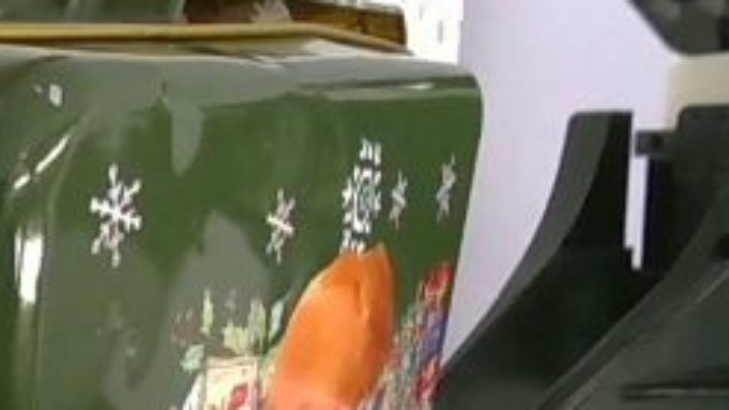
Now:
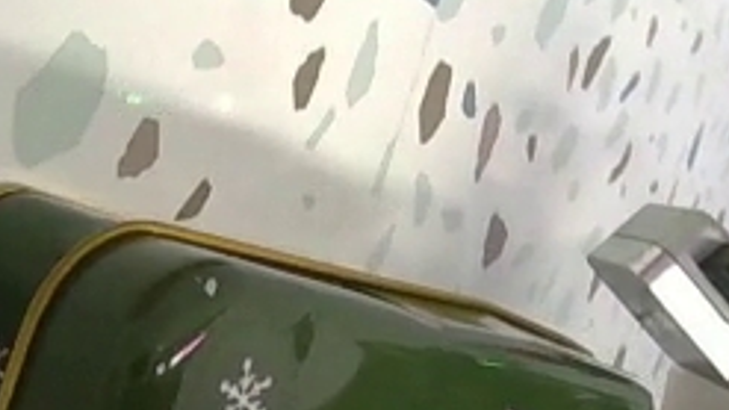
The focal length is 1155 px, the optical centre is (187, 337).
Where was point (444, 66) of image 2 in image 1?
out of view
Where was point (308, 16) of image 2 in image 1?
out of view
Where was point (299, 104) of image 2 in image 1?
out of view
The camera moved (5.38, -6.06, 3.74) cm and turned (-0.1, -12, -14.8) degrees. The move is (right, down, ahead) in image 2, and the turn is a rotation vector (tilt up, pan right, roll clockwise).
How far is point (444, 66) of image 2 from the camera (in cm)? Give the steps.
In image 1: out of view, so can't triangulate
Depth ≈ 26.3 cm
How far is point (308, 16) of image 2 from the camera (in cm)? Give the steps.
In image 1: out of view, so can't triangulate
Depth ≈ 20.9 cm
